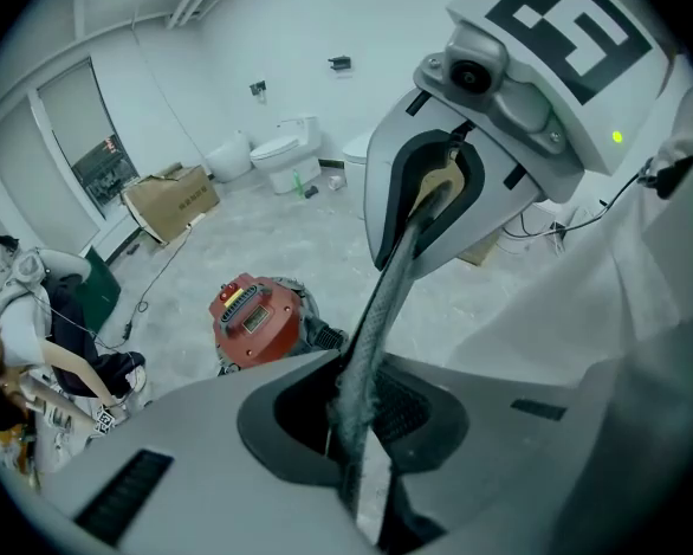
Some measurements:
Input: Work out how far the point at (448, 302) is from the point at (466, 238). Use cm. Format: JSON
Output: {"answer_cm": 87.9}
Input: Range to the point at (466, 238)? Use cm. Format: JSON
Output: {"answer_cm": 8.6}
Input: what is the distance from camera to the point at (227, 239) minus the distance to the point at (451, 283)
Use cm. Format: JSON
Output: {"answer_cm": 36.4}
